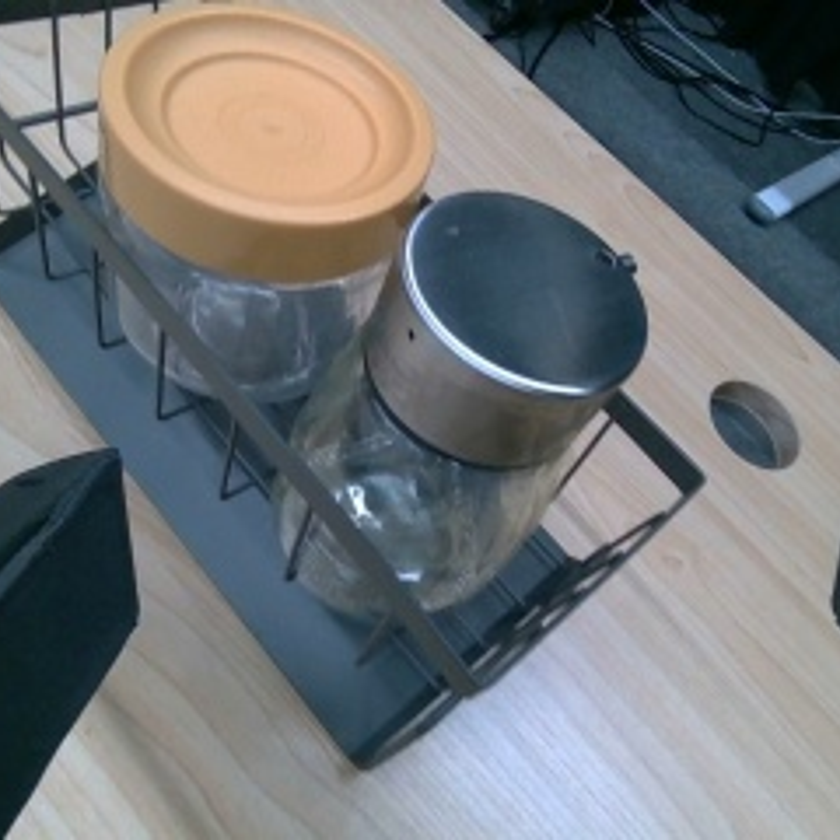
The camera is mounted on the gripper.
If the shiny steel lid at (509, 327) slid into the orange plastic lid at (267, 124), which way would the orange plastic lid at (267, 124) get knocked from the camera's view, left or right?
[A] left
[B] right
[A]
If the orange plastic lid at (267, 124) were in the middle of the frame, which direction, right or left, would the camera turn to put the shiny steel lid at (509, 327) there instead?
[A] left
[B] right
[B]
